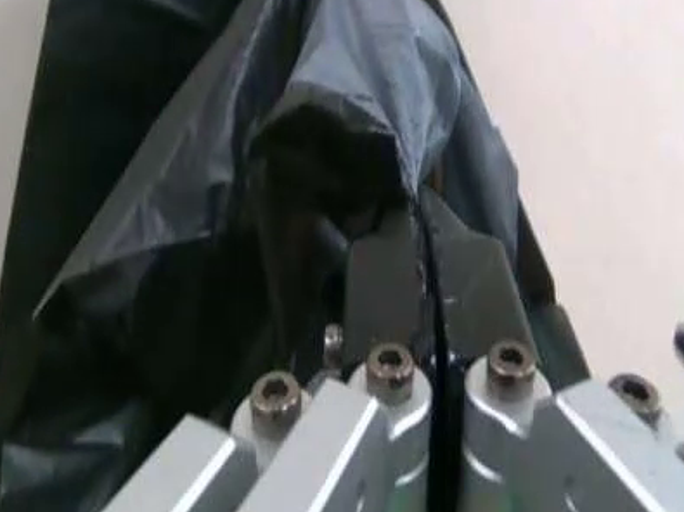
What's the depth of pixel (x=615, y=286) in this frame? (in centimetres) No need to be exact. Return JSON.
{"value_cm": 62}
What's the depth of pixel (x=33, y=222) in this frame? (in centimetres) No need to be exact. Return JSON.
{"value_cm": 31}
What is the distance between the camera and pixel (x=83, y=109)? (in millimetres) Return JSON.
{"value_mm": 299}
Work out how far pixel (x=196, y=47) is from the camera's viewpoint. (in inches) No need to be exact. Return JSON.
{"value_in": 12}
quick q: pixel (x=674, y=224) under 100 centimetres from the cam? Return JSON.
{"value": true}
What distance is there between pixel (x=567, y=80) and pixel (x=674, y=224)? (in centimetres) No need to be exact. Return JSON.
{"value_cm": 25}
